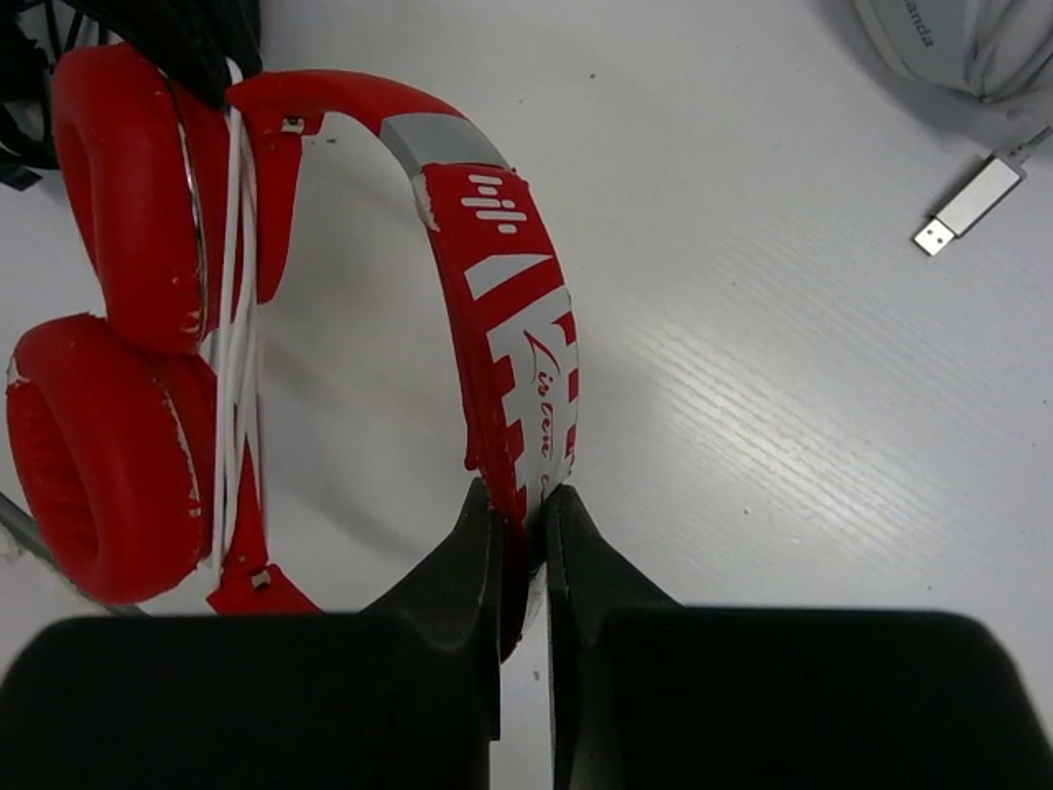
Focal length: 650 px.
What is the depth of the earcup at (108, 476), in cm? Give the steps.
Real span: about 8.0 cm
Opposite edges: (105, 601), (112, 333)
Span in the image = sqrt((112 - 105)^2 + (601 - 333)^2) = 268 px
Depth = focal length * real span / span in the image = 650 * 8.0 / 268 = 19.4 cm
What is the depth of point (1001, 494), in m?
0.29
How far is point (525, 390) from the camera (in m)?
0.12
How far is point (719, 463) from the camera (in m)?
0.31
